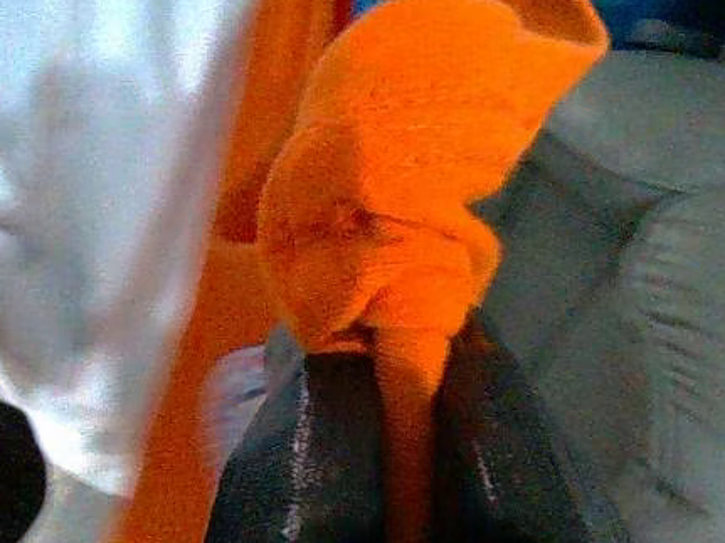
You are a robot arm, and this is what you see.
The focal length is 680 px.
The spot at pixel <586, 165> appears at a camera distance of 552 millimeters.
The spot at pixel <135, 121> appears at a camera distance of 289 millimeters.
The picture puts the spot at pixel <705, 221> at a depth of 486 millimeters.
From the lens, the spot at pixel <377, 135> is about 70 millimeters away.
The camera sees the spot at pixel <508, 483> at a depth of 60 millimeters.
Looking through the camera, the spot at pixel <397, 453> is about 69 millimeters away.
The real-world distance between the spot at pixel <396, 466> and the spot at pixel <377, 135> is approximately 34 millimeters.
By my estimate, the spot at pixel <396, 466> is 69 millimeters from the camera.
